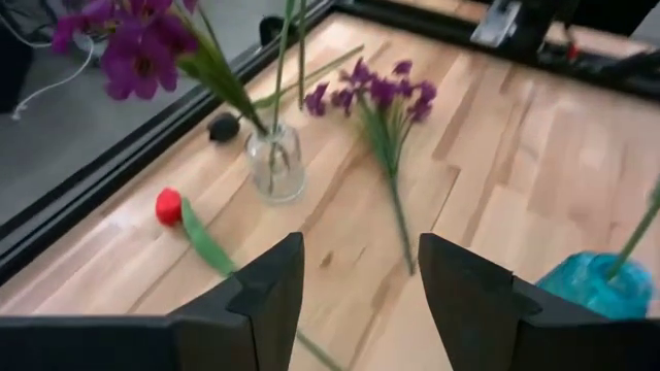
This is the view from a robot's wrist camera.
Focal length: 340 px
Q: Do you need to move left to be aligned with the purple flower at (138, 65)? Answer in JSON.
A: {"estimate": true}
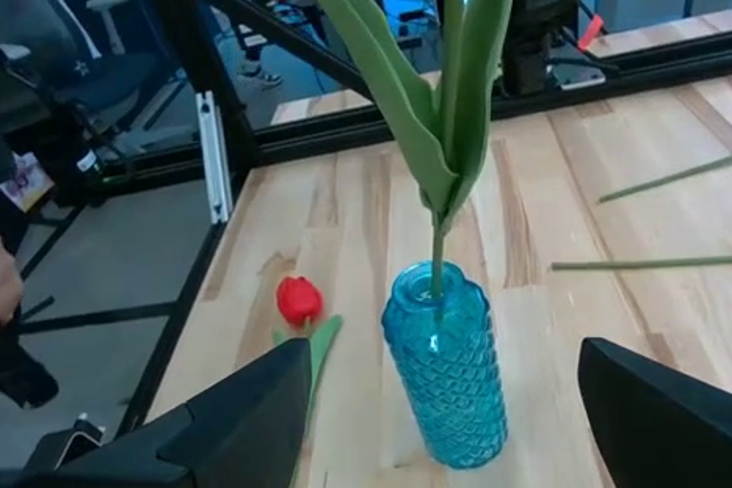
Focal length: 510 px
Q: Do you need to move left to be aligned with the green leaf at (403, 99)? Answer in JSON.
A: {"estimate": true}
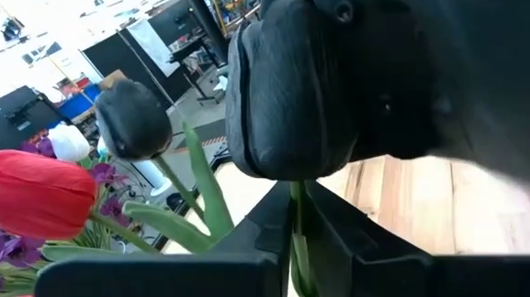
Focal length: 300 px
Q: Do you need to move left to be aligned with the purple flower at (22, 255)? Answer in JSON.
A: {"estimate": true}
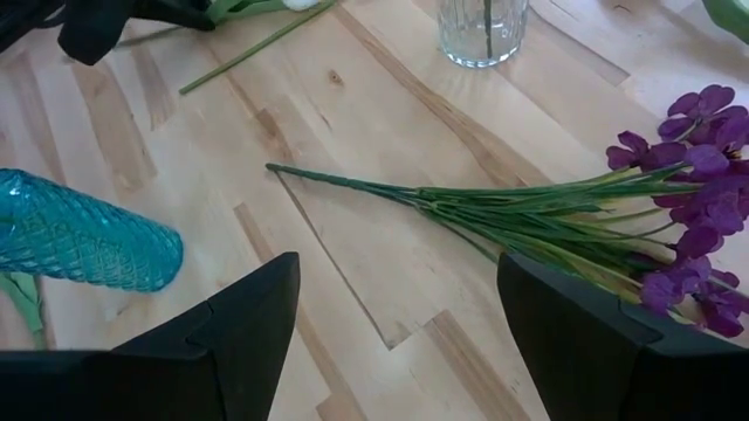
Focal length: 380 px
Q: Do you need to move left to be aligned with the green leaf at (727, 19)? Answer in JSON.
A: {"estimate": false}
